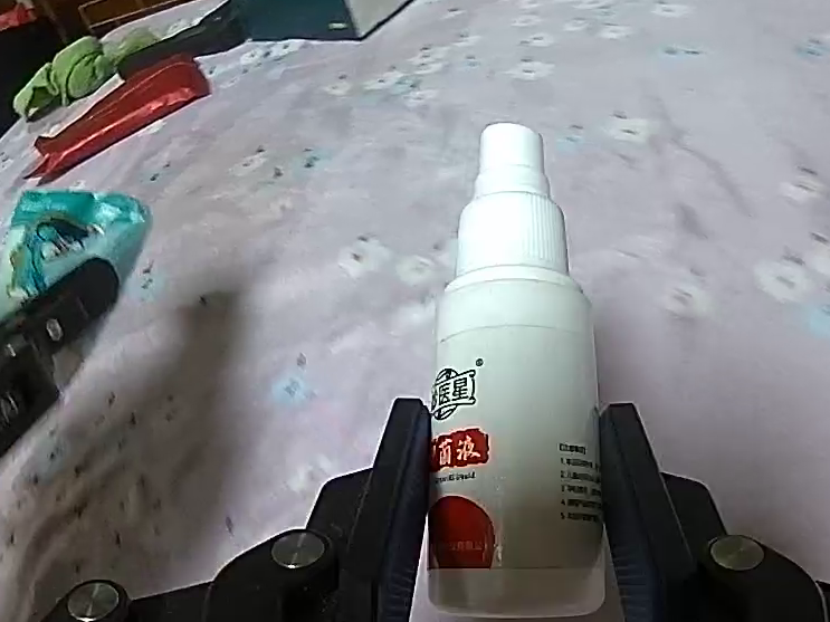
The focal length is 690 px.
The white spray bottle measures one inch across.
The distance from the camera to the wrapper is eight inches.
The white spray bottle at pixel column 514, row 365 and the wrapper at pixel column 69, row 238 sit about seven inches from each other.
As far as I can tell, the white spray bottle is four inches from the camera.
